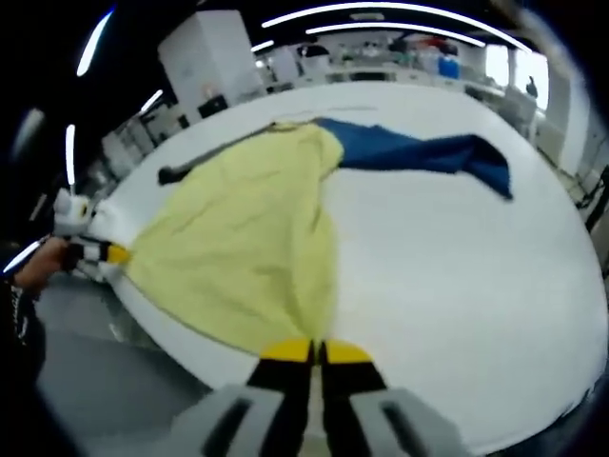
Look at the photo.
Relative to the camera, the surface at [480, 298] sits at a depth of 10.8 centimetres.
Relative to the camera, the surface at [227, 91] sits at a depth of 193.2 centimetres.
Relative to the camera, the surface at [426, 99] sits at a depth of 38.0 centimetres.
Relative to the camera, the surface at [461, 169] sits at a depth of 18.4 centimetres.
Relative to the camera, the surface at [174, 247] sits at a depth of 22.2 centimetres.
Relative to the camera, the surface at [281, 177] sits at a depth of 24.2 centimetres.
